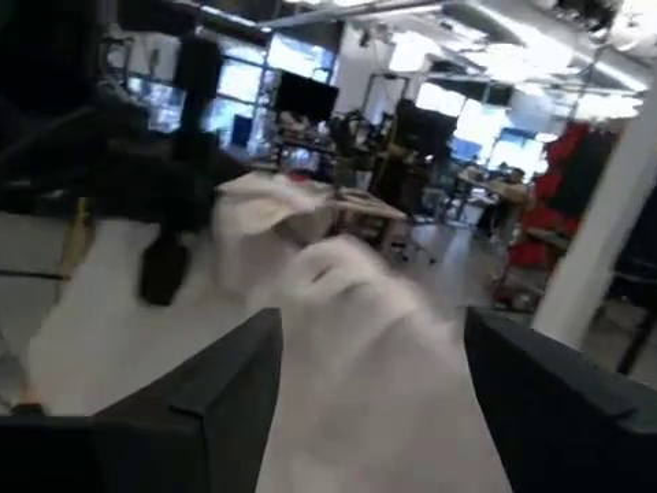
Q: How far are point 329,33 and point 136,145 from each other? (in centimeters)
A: ~469.0 centimeters
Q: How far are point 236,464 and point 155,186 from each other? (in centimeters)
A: ~26.2 centimeters
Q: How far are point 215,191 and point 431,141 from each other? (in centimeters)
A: ~342.5 centimeters
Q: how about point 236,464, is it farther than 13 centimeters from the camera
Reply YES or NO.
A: NO
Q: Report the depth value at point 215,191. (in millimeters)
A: Looks like 323 millimeters.
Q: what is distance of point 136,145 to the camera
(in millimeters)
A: Its depth is about 287 millimeters.
